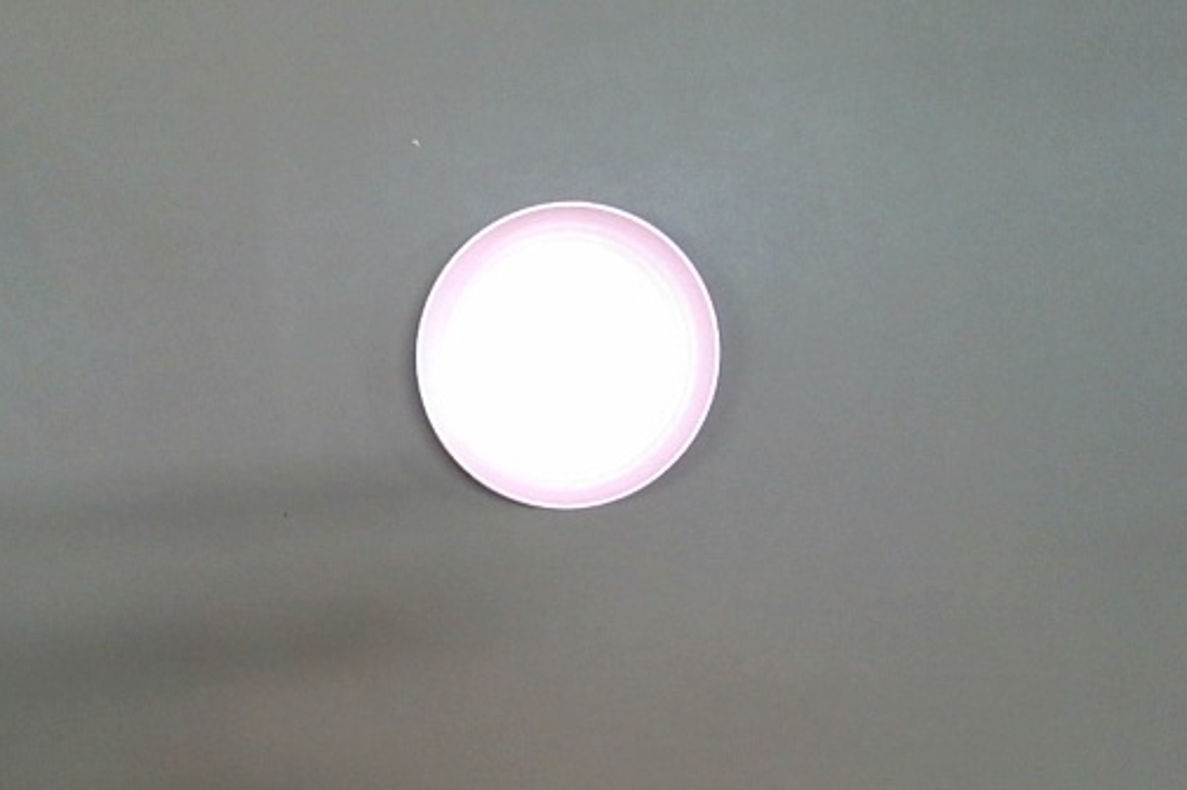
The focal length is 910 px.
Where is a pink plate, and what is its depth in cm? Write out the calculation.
Location: (569, 325)
Endpoints: (567, 203), (567, 506)
Apparent size = 506 − 203 = 303 px
True size ≈ 19.6 cm
Depth = focal length × true size / apparent size = 910 × 19.6 / 303 = 58.9 cm
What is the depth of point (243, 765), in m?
0.669
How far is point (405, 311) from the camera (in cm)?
60.4
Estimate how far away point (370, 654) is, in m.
0.651
